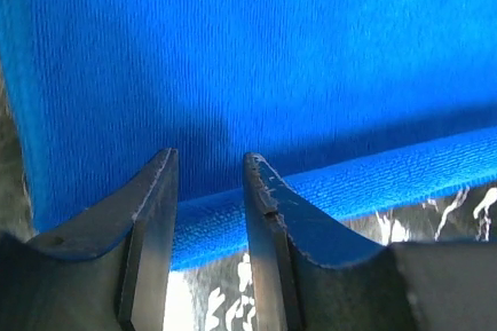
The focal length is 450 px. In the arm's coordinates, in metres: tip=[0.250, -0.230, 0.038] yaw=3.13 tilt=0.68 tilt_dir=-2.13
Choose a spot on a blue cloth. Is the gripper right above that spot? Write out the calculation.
Blue cloth: pixel (314, 0)
Going straight down, the gripper lands at: (196, 152)
Gap right in the picture ≈ 0.045 m
Gap up in the picture ≈ 0.053 m
Picture right, in the arm's axes = (cos(yaw), sin(yaw)) = (cos(3.13), sin(3.13)) = (-1.000, 0.012)
Picture up, in the arm's axes = (-sin(yaw), cos(yaw)) = (-0.012, -1.000)
Move = gap right × picture right + gap up × picture up = 0.045 × (-1.000, 0.012) + 0.053 × (-0.012, -1.000) = (-0.046, -0.052) m
Goal = tip + move = (0.250, -0.230) + (-0.046, -0.052) = (0.204, -0.282) m
Distance to move = √((-0.046)² + (-0.052)²) = 0.069 m
Lined up (within 0.02 m)? 0.069 ≥ 0.02, so no
